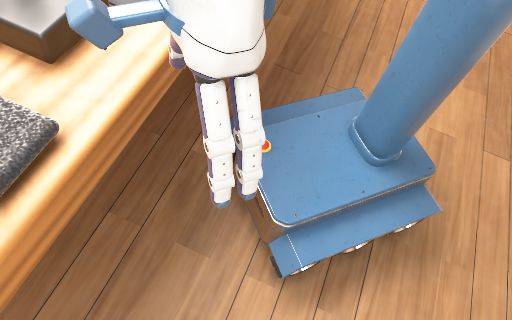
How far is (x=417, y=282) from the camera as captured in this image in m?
1.269

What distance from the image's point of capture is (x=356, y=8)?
1995mm

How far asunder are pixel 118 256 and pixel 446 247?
110.5 cm

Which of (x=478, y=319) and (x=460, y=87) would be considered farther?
(x=460, y=87)

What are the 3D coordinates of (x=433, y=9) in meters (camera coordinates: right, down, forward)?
(0.366, -0.310, 0.792)

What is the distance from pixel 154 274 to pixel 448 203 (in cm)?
109.0

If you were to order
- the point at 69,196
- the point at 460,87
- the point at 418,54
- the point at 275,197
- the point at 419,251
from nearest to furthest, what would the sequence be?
the point at 69,196
the point at 418,54
the point at 275,197
the point at 419,251
the point at 460,87

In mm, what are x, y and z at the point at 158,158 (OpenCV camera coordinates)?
(-344, -5, 1355)

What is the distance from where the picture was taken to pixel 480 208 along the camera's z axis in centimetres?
146.4

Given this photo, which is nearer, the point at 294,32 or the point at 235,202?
the point at 235,202

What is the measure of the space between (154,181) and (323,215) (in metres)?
0.592

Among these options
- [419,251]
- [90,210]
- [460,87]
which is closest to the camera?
[90,210]

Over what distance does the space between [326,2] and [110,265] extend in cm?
161.4

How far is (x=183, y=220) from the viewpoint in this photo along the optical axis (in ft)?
4.106

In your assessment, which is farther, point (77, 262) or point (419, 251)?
point (419, 251)

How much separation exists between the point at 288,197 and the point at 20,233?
27.58 inches

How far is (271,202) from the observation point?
104.0 cm

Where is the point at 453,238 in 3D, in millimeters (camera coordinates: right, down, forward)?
(709, 282, 1377)

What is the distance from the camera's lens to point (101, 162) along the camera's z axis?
58.1cm

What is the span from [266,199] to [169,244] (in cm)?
37.4

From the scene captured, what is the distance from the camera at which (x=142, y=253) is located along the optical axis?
1.176 m

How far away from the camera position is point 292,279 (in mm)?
1208

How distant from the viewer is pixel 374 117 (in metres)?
1.063
